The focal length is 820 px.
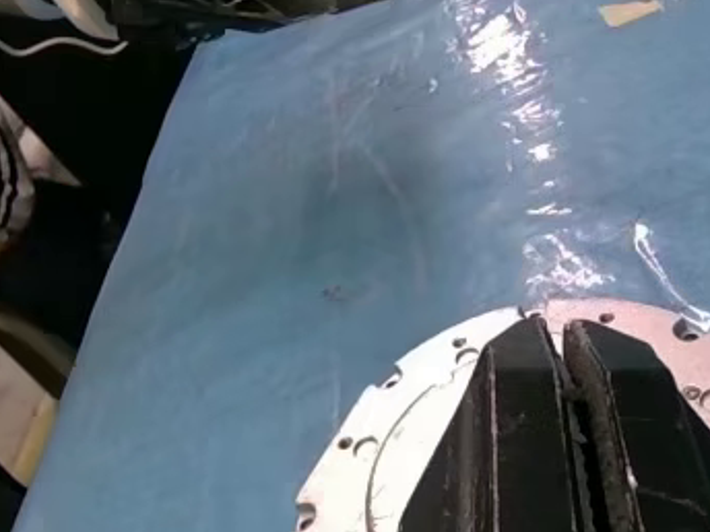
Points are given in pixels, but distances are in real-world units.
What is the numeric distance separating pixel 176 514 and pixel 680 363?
161 millimetres

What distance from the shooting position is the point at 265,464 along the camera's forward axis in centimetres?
23.8

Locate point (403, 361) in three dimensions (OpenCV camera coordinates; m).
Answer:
(0.010, 0.020, 0.172)

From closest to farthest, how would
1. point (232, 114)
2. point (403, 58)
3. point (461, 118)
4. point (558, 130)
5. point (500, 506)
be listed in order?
1. point (500, 506)
2. point (558, 130)
3. point (461, 118)
4. point (403, 58)
5. point (232, 114)

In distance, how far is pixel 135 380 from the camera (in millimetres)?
313

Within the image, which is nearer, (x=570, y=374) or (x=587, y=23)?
(x=570, y=374)

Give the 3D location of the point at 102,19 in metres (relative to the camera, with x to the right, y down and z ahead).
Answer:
(-0.090, -0.089, 0.308)

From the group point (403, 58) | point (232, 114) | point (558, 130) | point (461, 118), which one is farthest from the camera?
point (232, 114)

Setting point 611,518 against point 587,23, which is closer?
point 611,518

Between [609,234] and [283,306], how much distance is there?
0.119 m

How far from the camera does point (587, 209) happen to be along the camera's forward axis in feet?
0.813

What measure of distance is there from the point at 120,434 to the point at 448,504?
9.58 inches

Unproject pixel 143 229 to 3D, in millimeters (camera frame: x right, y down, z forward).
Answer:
(-102, -17, 414)

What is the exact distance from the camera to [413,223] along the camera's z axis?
0.290 meters

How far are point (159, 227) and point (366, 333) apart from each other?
0.179 meters

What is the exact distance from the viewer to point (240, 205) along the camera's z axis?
378 millimetres

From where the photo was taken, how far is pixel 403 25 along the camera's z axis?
1.433 ft

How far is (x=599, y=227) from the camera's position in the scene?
9.38 inches

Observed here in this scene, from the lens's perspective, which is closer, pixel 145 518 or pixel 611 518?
pixel 611 518

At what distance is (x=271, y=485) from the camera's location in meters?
0.231

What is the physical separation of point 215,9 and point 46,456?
172 mm

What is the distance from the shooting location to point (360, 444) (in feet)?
0.533

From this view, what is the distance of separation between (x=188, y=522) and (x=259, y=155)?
0.694 feet
